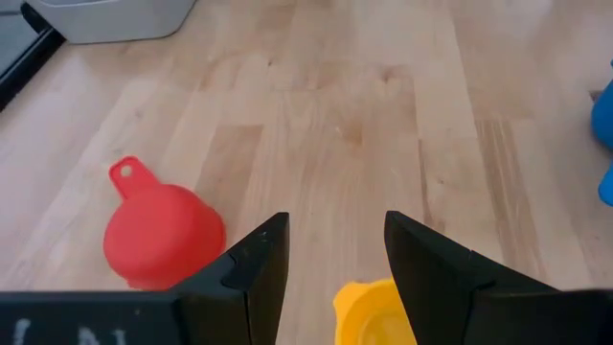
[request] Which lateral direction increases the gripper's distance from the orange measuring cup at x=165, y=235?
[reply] right
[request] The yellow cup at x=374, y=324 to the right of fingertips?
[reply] yes
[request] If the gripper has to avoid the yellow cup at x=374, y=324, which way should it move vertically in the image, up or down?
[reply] up
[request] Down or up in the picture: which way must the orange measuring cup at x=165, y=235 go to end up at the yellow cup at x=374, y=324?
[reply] down
